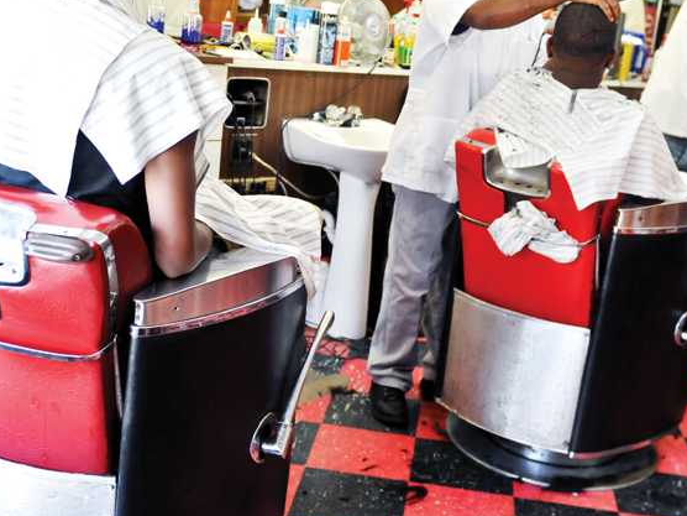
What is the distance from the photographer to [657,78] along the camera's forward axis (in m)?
3.72

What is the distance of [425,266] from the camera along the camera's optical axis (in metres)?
2.70

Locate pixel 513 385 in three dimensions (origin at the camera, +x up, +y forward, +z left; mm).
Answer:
(-327, 2428, -439)

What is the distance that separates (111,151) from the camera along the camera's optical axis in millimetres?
1385

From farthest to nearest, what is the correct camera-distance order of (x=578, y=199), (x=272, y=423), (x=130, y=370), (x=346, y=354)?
(x=346, y=354)
(x=578, y=199)
(x=272, y=423)
(x=130, y=370)

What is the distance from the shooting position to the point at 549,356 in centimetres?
236

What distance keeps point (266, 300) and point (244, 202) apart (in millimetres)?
246

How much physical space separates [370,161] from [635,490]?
1296 mm

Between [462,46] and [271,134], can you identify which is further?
[271,134]

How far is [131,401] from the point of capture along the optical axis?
4.78 feet

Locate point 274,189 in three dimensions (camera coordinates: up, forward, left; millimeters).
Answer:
(265, 3686, 263)

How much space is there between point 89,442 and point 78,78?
54 cm

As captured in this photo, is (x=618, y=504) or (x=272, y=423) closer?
(x=272, y=423)

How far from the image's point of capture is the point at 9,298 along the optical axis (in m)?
1.34

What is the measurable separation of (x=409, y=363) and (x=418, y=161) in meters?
0.60

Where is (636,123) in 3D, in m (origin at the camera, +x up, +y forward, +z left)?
(0.33, 2.26, -0.71)

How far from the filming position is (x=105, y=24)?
139 centimetres

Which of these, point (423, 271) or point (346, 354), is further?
point (346, 354)

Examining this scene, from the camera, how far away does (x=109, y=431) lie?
1466 millimetres

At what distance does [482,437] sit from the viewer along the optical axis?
2666 mm

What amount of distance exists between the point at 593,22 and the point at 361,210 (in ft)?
3.85

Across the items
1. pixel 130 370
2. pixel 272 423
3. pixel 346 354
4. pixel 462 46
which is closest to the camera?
pixel 130 370

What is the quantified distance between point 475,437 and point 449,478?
0.72 feet
